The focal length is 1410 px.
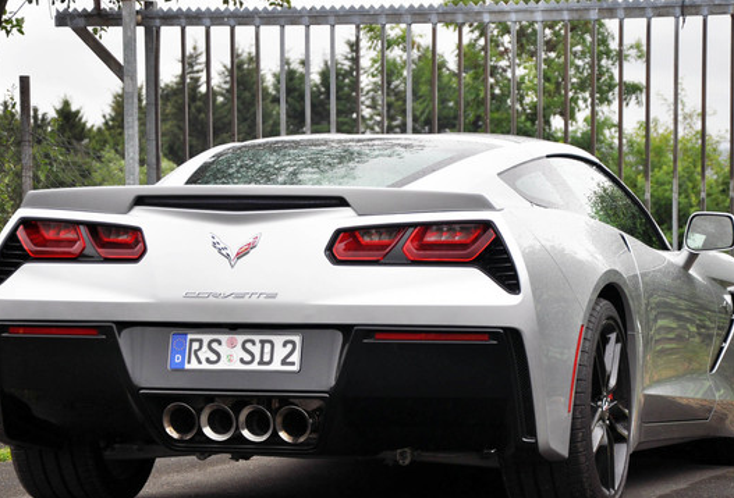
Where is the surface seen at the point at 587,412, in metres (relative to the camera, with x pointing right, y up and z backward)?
(0.69, -0.52, -4.43)

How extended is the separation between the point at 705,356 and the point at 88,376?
111 inches

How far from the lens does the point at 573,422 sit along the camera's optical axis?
4390 millimetres

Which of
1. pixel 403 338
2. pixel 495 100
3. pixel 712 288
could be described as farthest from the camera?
pixel 495 100

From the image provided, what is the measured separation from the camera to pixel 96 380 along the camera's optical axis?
436 cm

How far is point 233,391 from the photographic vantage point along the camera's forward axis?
4233 millimetres

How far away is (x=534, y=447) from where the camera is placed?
4.23 metres

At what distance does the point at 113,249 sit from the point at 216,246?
1.15 feet

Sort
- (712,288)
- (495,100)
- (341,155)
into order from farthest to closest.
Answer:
(495,100), (712,288), (341,155)

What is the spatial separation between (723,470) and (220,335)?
3046 millimetres

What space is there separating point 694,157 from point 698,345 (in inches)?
1503

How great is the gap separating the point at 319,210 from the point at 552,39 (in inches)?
1845

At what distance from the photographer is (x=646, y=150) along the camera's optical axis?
9.73 meters

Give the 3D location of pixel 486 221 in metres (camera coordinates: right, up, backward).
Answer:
(0.36, 0.08, -4.19)

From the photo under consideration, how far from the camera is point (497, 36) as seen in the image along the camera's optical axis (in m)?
47.7

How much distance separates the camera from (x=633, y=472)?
6.21 metres

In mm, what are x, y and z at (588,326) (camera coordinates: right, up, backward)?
(714, -249, -4524)

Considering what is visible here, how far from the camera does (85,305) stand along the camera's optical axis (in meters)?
4.33

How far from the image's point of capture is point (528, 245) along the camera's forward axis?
4.27 metres

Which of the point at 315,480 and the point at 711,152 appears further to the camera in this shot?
the point at 711,152

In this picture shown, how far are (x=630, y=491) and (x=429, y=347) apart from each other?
68.7 inches

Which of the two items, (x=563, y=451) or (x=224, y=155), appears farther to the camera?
(x=224, y=155)

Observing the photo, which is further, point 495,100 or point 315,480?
point 495,100
